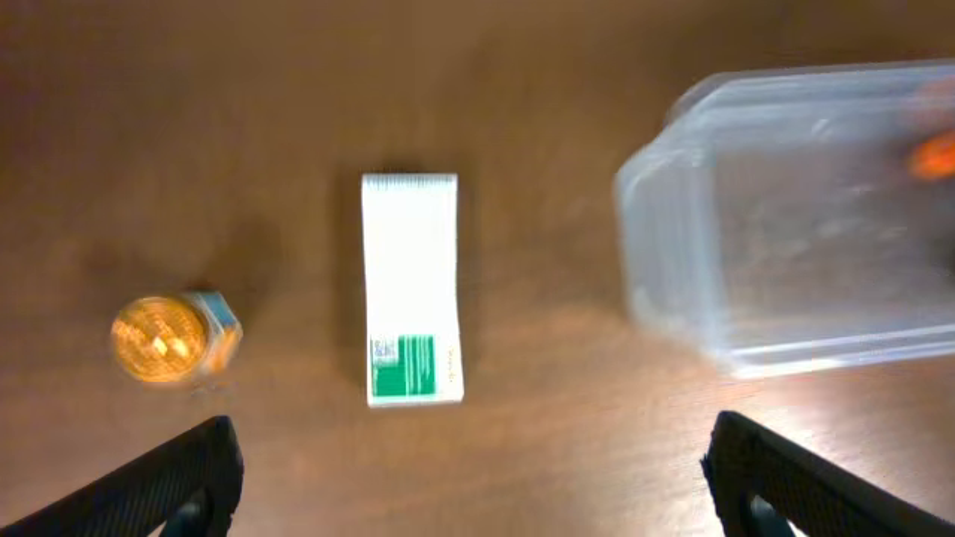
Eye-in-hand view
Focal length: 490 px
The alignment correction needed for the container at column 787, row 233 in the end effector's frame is 8.0 inches right and 1.8 inches down.
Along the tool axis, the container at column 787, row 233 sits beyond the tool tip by 8.9 inches.
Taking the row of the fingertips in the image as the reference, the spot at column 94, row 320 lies above it.
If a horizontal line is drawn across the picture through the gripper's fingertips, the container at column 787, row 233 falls above it.
